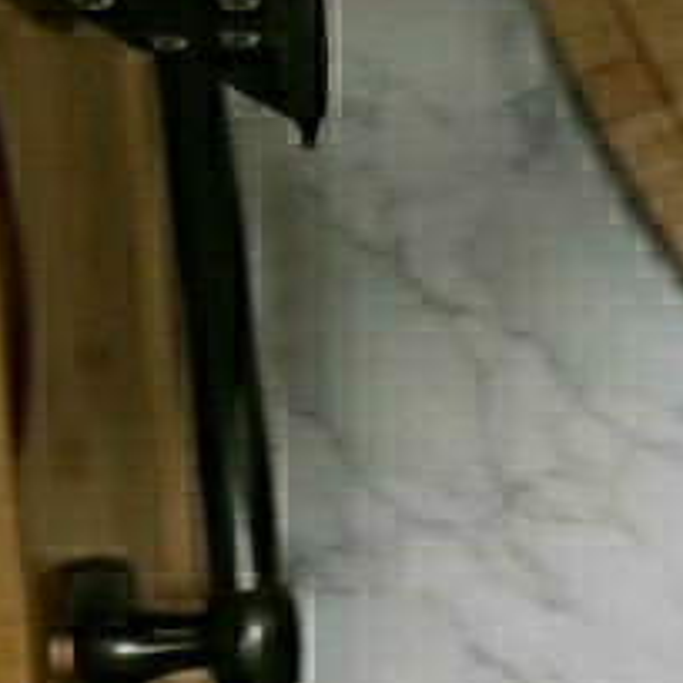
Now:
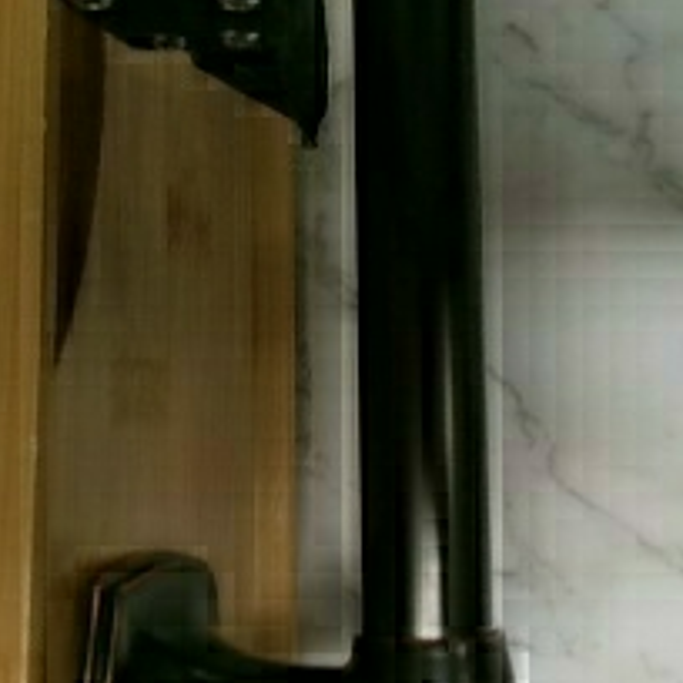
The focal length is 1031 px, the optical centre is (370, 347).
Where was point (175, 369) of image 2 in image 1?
[94, 448]
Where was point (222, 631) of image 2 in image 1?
[136, 601]
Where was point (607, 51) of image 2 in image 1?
[371, 199]
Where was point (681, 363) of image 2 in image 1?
[432, 403]
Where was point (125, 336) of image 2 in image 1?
[60, 436]
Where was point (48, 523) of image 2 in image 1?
[25, 547]
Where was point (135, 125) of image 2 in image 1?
[55, 310]
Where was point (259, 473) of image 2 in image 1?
[160, 502]
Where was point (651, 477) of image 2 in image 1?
[418, 479]
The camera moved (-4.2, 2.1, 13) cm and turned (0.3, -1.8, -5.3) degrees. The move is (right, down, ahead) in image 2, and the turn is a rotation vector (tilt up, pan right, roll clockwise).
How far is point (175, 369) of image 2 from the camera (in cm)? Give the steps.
Match in image 1: (94, 448)
Lens distortion: small
Corrected for the turn = (94, 448) rotated by (-0.3, 1.8, 5.3) degrees = (120, 428)
Shift in y = 428 - 369 = 59 px
Pixels from centre = 428 - 347 = 81 px
Depth = (focal length · move down - pixels from centre · move ahead) / shift = (1031 · 2.1 - 81 · 13) / 59 = (2165.1 - 1053) / 59 = 1112.1 / 59 = 18.8 cm
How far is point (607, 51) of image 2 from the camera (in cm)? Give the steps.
Match in image 1: (371, 199)
Lens distortion: small
Corrected for the turn = (371, 199) rotated by (-0.3, 1.8, 5.3) degrees = (417, 207)
Shift in x = 417 - 607 = -190 px
Pixels from centre = 417 - 370 = 47 px
Depth = (focal length · move right - pixels from centre · move ahead) / shift = (1031 · (-4.2) - 47 · 13) / (-190) = (-4330.2 - 611) / (-190) = -4941.2 / (-190) = 26.0 cm
